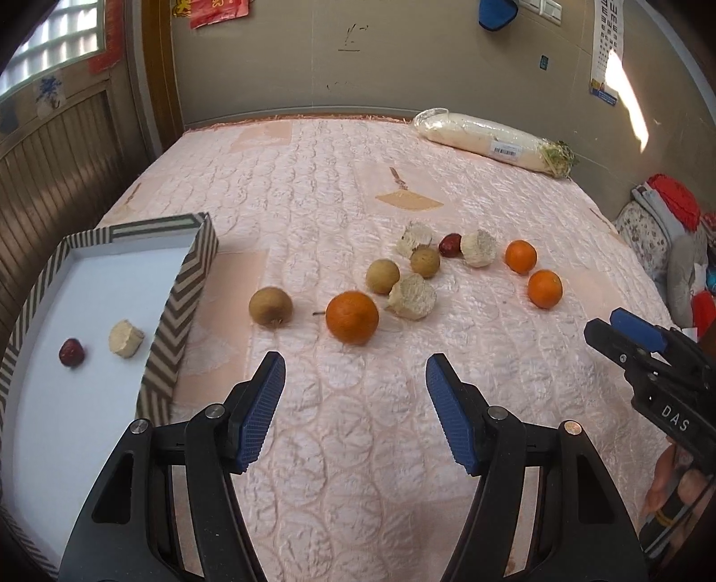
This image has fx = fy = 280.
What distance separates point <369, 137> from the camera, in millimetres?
410

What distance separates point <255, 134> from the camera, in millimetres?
413

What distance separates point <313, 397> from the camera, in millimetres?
150

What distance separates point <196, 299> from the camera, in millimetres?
181

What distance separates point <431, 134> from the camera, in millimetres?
398

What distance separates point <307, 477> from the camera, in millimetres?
120

